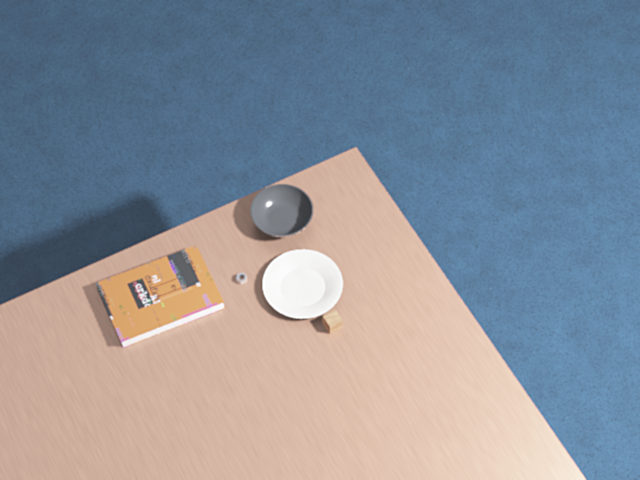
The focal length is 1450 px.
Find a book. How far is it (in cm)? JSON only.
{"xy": [159, 296], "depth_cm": 280.9}
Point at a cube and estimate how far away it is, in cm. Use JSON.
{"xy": [332, 321], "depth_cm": 277.4}
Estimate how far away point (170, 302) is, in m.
2.80
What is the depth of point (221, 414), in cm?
269.9
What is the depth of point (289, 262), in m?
2.87
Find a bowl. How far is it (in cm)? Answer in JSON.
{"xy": [282, 210], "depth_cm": 294.0}
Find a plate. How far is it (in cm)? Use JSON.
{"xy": [302, 283], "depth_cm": 284.8}
